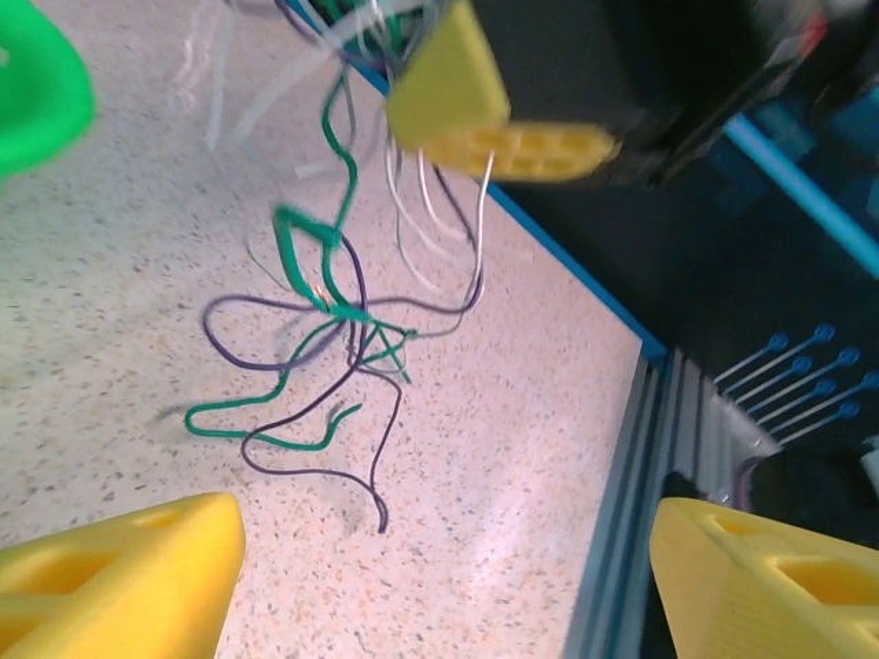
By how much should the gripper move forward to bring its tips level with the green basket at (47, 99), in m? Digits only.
0.152
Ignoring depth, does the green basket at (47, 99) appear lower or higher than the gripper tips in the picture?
higher
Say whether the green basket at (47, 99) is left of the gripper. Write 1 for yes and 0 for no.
1
